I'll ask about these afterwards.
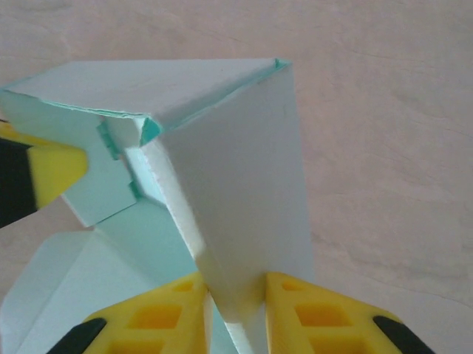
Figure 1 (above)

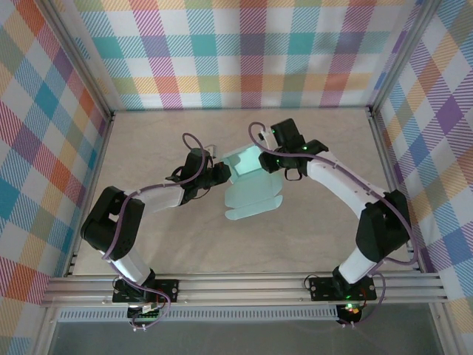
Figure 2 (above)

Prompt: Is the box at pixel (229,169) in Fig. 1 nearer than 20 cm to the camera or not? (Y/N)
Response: Y

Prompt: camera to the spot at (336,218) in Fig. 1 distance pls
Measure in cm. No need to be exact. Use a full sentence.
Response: The z-distance from the camera to the spot at (336,218) in Fig. 1 is 25 cm.

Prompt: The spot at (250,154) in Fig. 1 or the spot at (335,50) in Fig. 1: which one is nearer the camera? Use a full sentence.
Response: Weighing the spot at (250,154) in Fig. 1 against the spot at (335,50) in Fig. 1 for camera distance, the nearer is the spot at (250,154) in Fig. 1.

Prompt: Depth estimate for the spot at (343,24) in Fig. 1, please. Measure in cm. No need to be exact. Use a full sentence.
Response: From where the picture was taken, the spot at (343,24) in Fig. 1 is about 29 cm away.

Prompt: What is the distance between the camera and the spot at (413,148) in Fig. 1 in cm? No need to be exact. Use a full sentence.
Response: Measured from the camera, the spot at (413,148) in Fig. 1 is 26 cm away.

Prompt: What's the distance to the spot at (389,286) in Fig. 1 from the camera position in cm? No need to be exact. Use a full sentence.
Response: In camera coordinates, the spot at (389,286) in Fig. 1 has a depth of 24 cm.

